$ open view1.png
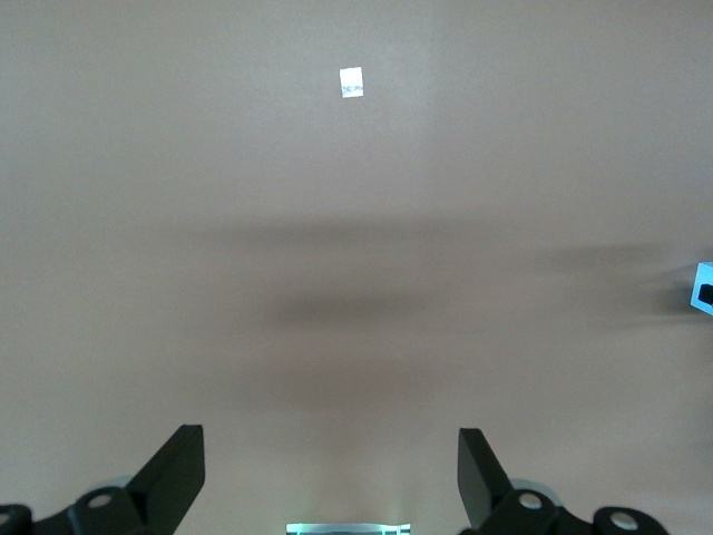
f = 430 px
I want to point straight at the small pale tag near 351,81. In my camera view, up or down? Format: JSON {"value": "up"}
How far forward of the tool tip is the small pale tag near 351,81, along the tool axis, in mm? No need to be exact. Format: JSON {"value_mm": 338}
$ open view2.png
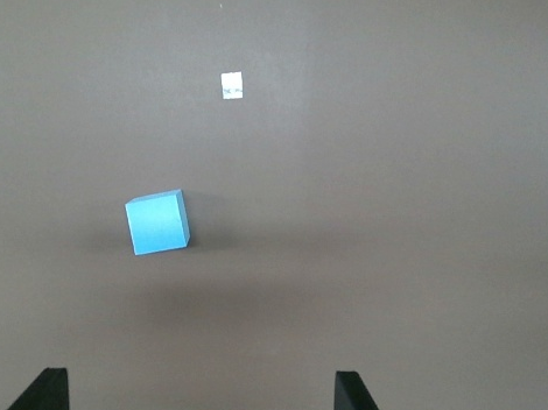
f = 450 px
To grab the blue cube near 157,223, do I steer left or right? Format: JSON {"value": "left"}
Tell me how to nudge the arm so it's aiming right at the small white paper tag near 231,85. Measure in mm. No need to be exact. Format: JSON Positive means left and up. {"left_mm": -9, "up_mm": 176}
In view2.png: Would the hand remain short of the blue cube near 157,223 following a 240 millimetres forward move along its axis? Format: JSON {"value": true}
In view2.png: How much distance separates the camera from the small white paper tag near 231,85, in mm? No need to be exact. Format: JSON {"value_mm": 543}
